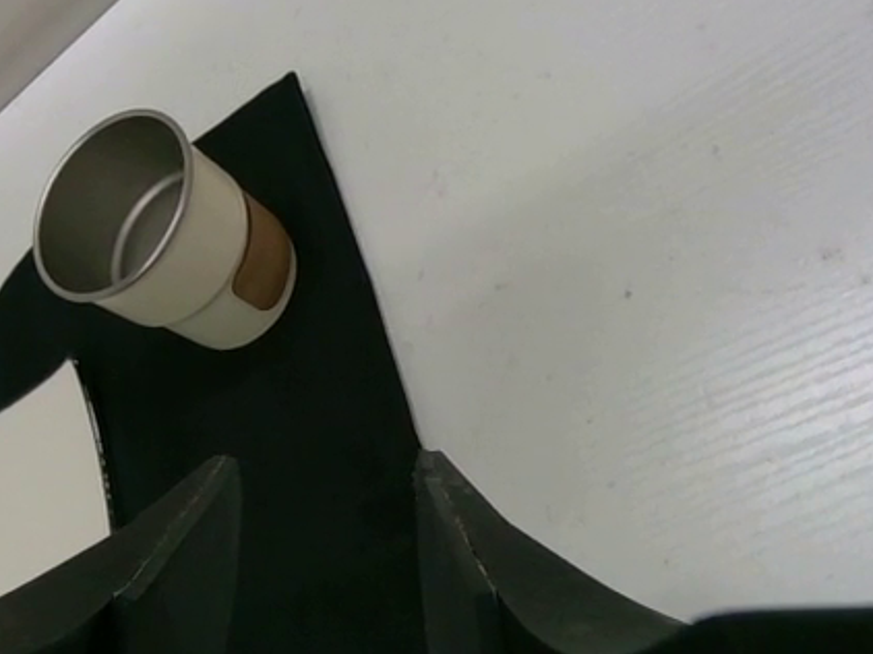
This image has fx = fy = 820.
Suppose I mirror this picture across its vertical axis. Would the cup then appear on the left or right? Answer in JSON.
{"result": "right"}

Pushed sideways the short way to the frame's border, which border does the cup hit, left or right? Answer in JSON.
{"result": "left"}

